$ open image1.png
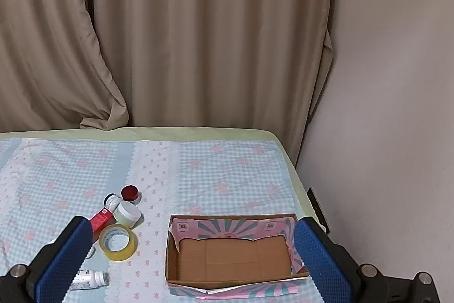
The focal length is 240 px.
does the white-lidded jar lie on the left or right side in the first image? left
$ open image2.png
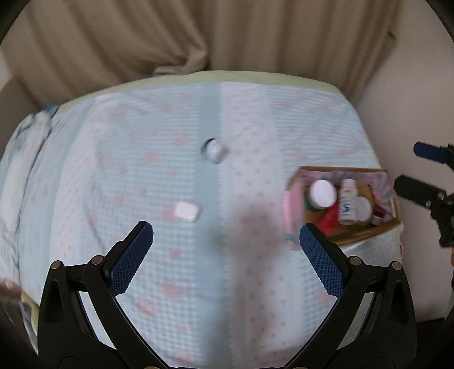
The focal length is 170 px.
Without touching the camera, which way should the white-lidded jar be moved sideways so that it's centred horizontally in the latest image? left
